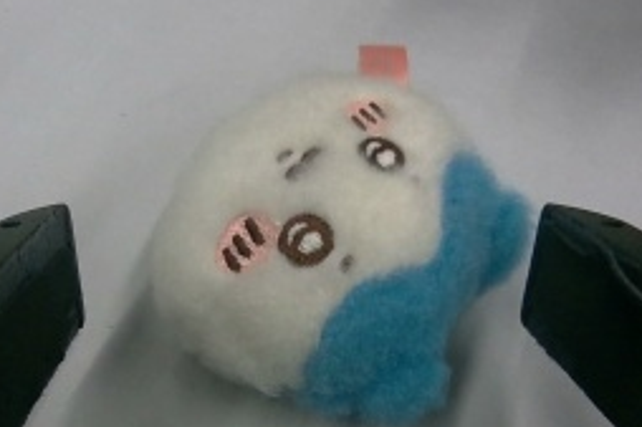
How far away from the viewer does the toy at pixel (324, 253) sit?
8.1 centimeters

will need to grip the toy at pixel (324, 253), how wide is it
5.0 centimeters

